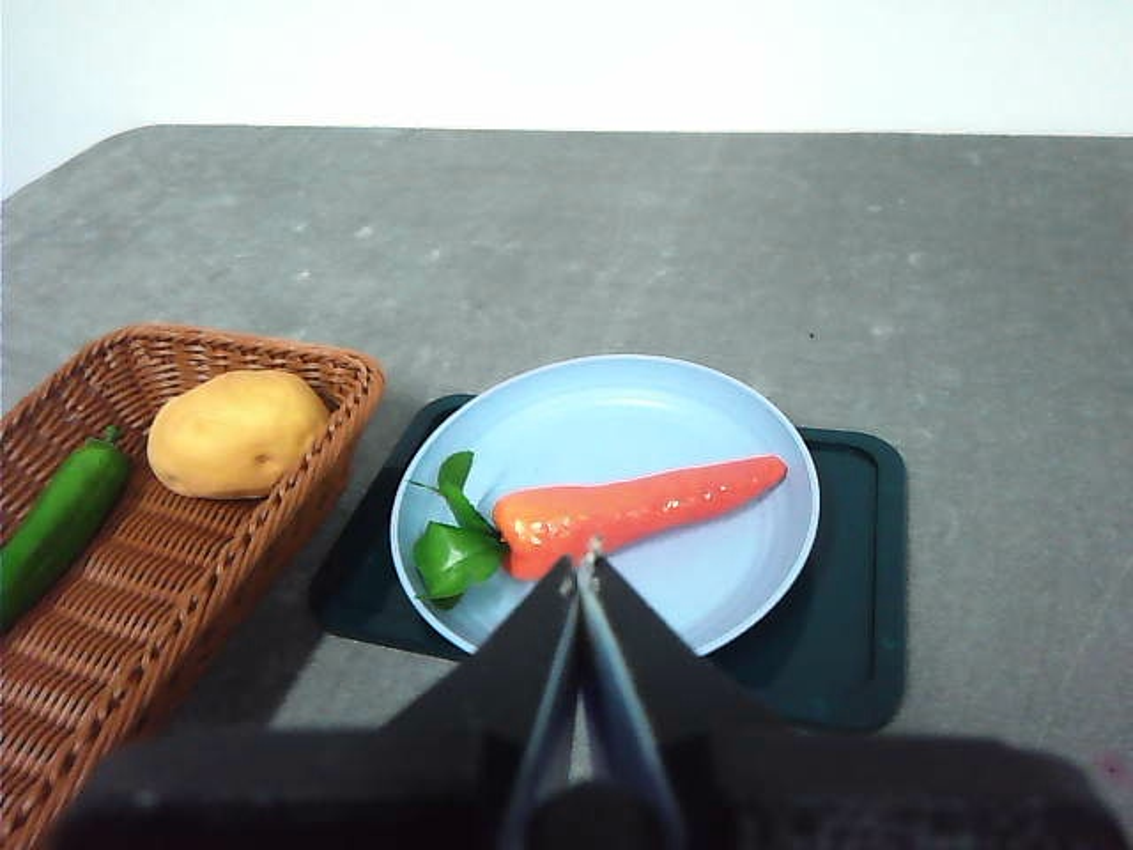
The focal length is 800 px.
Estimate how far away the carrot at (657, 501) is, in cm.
37.8
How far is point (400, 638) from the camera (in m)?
0.361
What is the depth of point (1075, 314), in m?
0.470
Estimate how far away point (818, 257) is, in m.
0.547
